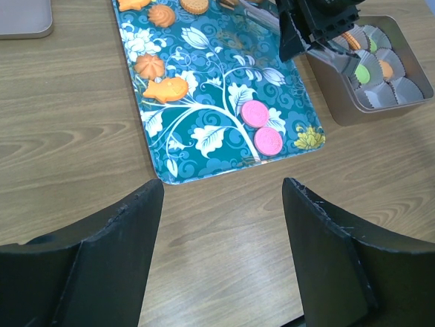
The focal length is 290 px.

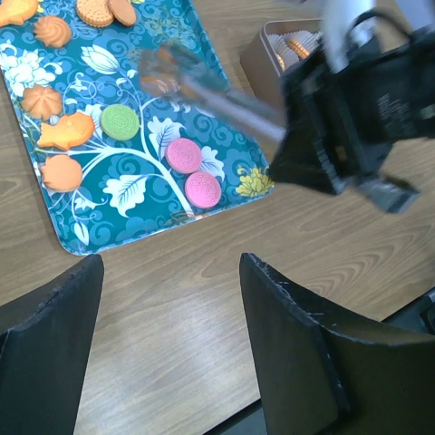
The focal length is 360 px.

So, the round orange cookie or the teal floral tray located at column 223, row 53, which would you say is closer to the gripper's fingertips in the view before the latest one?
teal floral tray
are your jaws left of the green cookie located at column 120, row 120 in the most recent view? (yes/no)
No
